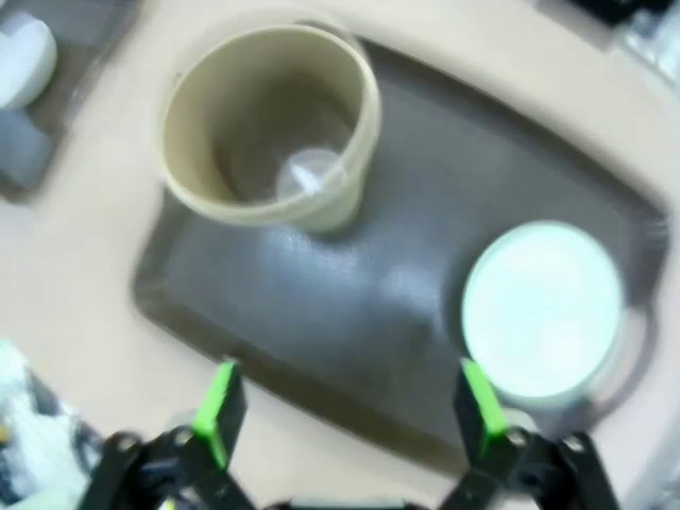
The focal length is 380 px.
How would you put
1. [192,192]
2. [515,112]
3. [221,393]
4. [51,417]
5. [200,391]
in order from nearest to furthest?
[221,393] → [192,192] → [515,112] → [200,391] → [51,417]

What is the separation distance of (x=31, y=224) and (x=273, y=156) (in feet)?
0.95

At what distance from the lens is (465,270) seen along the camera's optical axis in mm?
284

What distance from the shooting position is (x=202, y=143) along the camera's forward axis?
176 mm

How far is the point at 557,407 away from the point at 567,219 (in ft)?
0.52

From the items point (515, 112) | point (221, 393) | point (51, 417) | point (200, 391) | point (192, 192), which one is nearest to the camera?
point (221, 393)

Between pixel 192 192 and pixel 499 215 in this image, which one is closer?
pixel 192 192

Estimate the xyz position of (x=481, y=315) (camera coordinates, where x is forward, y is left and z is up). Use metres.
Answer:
(0.229, -0.088, -0.033)

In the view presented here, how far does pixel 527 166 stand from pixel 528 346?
14.7 cm

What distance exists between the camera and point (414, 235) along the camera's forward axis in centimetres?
28.7

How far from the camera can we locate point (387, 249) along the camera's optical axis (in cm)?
28.9

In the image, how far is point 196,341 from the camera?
0.28 m

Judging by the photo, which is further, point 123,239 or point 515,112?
point 123,239

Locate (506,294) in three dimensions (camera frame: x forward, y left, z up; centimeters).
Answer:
(23.1, -10.5, -2.1)

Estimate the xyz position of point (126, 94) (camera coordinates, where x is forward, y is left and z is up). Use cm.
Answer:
(31.7, 21.2, 16.6)

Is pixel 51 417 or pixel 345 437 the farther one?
pixel 51 417

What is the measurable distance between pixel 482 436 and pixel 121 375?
33.0 centimetres

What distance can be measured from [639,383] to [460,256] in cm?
21.9

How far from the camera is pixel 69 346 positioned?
0.32m

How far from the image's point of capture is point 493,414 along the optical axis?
97 millimetres

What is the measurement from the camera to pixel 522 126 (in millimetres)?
274

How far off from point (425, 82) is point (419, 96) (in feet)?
0.04

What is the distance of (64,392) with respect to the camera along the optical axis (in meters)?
0.32
